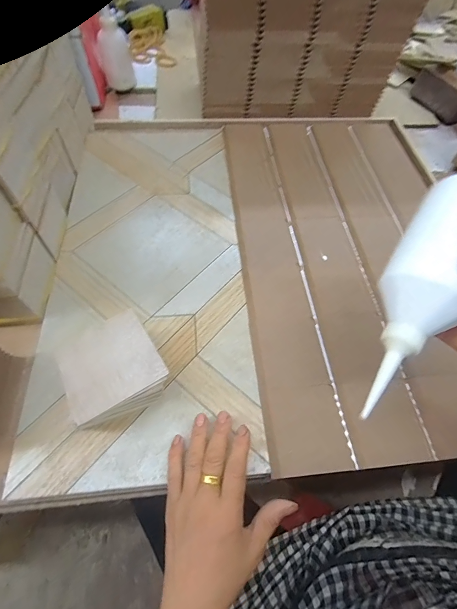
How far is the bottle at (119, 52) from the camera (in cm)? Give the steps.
Edges: (107, 13), (123, 92)
Actual size ≈ 16.6 cm
Size in the image = √((123 − 107)² + (92 − 13)²) = 81 px
Focal length ≈ 310 px
Depth = focal length × actual size ÷ size in the image = 310 × 16.6 ÷ 81 = 63.5 cm
